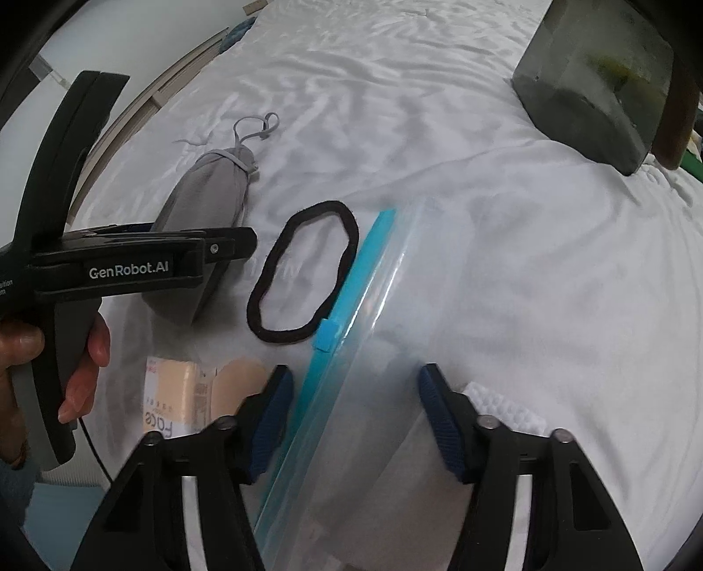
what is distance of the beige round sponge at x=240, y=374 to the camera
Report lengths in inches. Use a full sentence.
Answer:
The distance from the camera to the beige round sponge at x=240, y=374 is 5.4in.
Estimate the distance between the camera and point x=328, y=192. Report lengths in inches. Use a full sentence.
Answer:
Point x=328, y=192 sits 7.0in from the camera.
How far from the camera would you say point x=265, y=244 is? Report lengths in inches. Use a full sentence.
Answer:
By my estimate, point x=265, y=244 is 6.8in from the camera.
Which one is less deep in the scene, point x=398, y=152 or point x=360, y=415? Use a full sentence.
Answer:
Checking point x=398, y=152 against point x=360, y=415, the one with less depth is point x=360, y=415.
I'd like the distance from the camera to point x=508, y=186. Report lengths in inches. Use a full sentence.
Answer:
Point x=508, y=186 lies at roughly 5.2in from the camera.
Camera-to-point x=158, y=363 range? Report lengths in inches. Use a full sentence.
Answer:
Looking through the camera, point x=158, y=363 is about 5.3in away.
